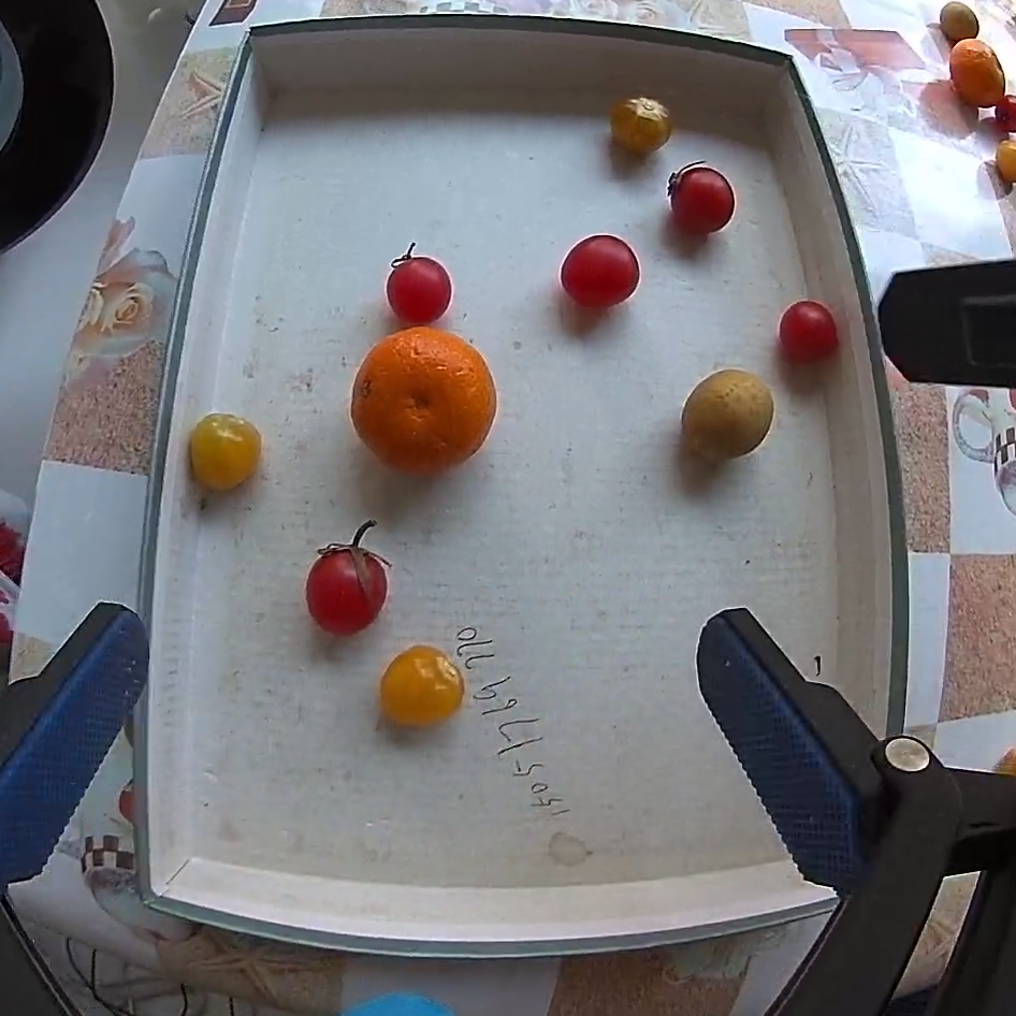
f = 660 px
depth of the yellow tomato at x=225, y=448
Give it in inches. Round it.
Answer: 7 inches
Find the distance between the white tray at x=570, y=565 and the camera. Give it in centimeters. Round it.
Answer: 18 centimeters
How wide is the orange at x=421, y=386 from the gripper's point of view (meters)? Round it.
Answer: 0.04 meters
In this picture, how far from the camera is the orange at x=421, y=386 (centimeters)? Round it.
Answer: 17 centimeters
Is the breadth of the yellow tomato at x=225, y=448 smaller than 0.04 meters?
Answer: yes
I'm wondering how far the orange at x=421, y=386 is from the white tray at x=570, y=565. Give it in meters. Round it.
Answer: 0.07 meters
